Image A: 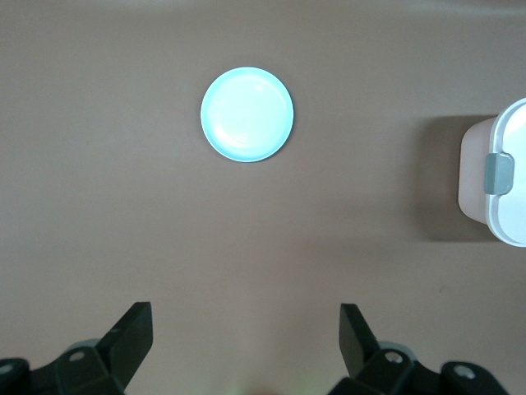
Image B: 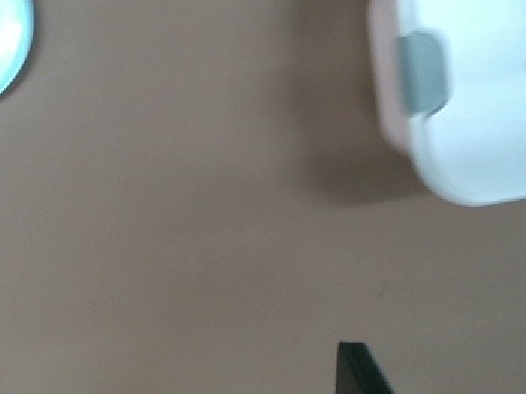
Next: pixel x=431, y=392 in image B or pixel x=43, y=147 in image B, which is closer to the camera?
I'd say pixel x=43, y=147 in image B.
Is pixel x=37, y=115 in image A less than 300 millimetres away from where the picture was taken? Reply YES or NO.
NO
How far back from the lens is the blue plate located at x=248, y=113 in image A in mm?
Depth: 647 millimetres.
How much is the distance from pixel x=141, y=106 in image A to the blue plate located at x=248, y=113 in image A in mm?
My estimate is 225 millimetres.
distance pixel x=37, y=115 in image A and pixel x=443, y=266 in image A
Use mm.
Best guess: 922 millimetres.
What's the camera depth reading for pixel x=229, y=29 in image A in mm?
Approximately 637 millimetres.
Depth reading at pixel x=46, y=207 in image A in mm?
693 millimetres.
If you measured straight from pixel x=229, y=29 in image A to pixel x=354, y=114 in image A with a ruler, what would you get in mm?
Around 305 millimetres, point to point.
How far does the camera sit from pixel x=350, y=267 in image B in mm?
The depth is 671 millimetres.
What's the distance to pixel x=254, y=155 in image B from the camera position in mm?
It's roughly 622 millimetres from the lens.
